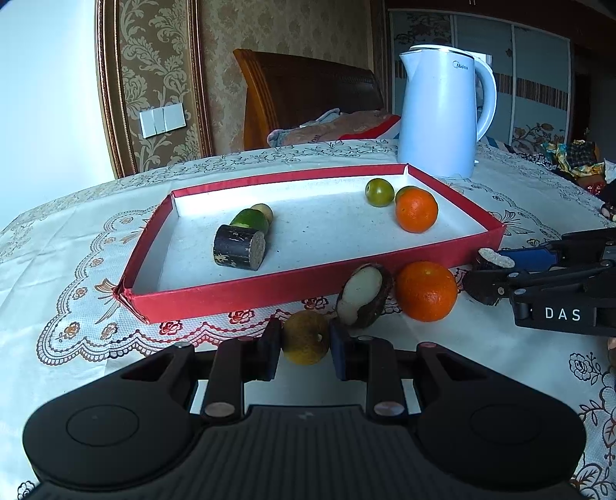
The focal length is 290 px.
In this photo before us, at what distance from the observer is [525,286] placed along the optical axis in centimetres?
12.7

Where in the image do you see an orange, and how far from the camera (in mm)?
[416, 209], 255 mm

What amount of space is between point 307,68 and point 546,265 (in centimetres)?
163.1

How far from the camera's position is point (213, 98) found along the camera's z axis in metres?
1.01

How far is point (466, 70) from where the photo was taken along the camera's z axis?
13.47 inches

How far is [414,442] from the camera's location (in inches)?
1.87

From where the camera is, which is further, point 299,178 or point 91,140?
point 91,140

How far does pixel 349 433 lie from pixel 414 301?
13.7 cm

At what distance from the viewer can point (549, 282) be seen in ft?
0.36

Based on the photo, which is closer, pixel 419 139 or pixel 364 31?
pixel 419 139

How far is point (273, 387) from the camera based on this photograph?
0.15 meters

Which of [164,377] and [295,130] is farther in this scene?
[295,130]

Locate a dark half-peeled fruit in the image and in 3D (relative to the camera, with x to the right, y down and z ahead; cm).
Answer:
(364, 296), at (3.4, 2.3, 16.1)

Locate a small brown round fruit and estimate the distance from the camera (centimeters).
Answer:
(305,339), 13.4 centimeters

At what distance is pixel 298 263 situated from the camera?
0.24 m

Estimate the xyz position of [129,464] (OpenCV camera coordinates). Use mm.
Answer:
(-34, 40, 36)

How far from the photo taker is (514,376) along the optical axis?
0.434ft

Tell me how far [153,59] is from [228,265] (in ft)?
2.94

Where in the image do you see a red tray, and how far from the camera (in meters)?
[269, 287], 0.185 meters

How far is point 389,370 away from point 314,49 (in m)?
1.97

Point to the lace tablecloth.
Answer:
(69, 269)

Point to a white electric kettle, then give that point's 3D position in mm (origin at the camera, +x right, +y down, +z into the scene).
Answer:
(442,115), at (226, -231, 394)

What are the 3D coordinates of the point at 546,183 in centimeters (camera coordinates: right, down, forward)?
(52.8, -15.7, 44.7)
